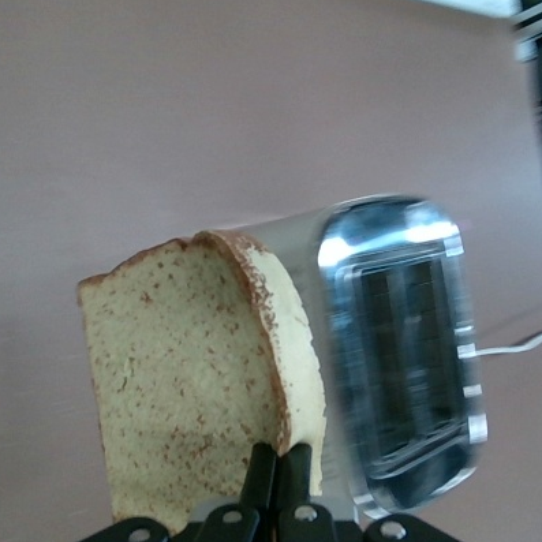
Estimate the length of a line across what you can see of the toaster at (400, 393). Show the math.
True size: about 24.7 cm
Endpoints: (343, 203), (432, 500)
Size in pixels = sqrt((432 - 343)^2 + (500 - 203)^2) = 310 px
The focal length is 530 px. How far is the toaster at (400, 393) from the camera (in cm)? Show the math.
Distance from the camera = focal length * true size / size in pixels = 530 * 24.7 / 310 = 42.2 cm
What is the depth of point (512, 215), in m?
0.831
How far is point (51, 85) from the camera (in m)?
0.435
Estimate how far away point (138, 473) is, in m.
0.195
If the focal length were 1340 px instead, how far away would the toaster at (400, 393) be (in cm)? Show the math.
Distance from the camera = focal length * true size / size in pixels = 1340 * 24.7 / 310 = 106.8 cm
